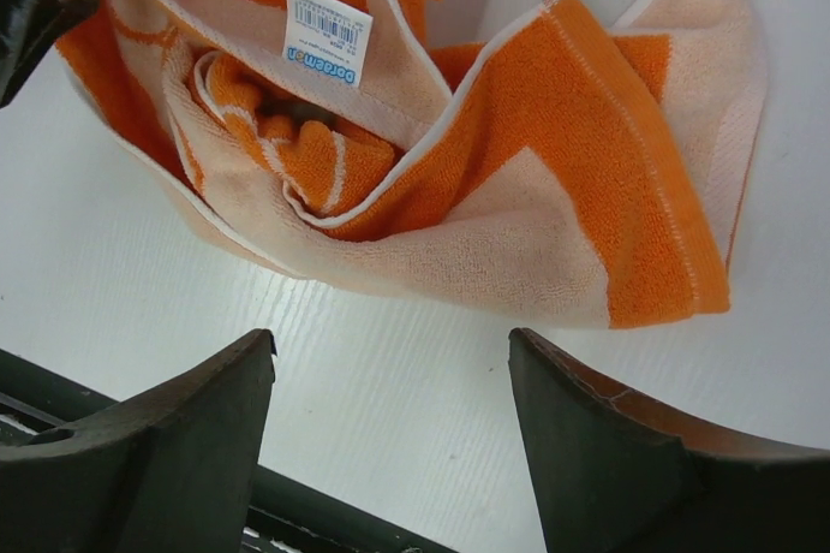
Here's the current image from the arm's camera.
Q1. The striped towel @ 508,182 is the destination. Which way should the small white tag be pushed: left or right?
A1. right

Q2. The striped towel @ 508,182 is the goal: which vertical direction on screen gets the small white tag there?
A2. down

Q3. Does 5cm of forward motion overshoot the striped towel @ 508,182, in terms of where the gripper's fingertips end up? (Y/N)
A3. N

